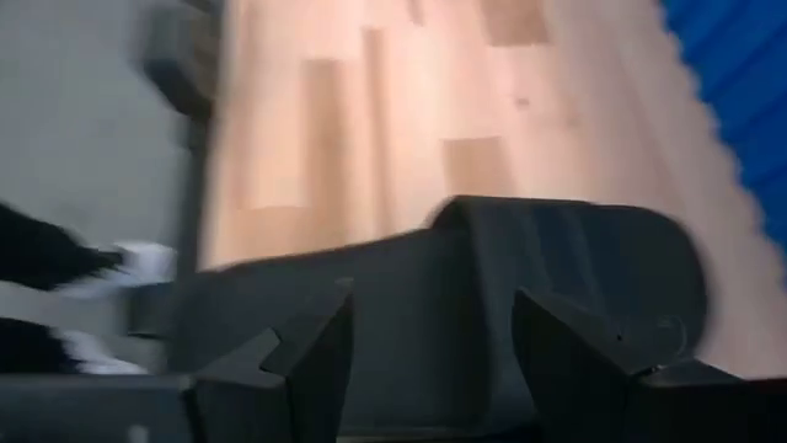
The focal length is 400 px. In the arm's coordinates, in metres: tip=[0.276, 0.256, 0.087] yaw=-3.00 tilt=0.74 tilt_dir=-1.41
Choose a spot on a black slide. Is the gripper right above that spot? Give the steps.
Black slide: at (493, 295)
Going straight down, the gripper lands at: (420, 327)
Offset right in the image ≈ 0.026 m
Offset up in the image ≈ 0.006 m
Image right, in the arm's axes = (cos(yaw), sin(yaw)) = (cos(-3.00), sin(-3.00)) = (-0.990, -0.141)
Image up, in the arm's axes = (-sin(yaw), cos(yaw)) = (0.141, -0.990)
Move = offset right * image right + offset up * image up = 0.026 * (-0.990, -0.141) + 0.006 * (0.141, -0.990) = (-0.025, -0.010) m
Goal = tip + move = (0.276, 0.256) + (-0.025, -0.010) = (0.251, 0.246) m
Distance to move = sqrt((-0.025)^2 + (-0.010)^2) = 0.027 m
Lined up (within 0.02 m)? 0.027 >= 0.02, so no
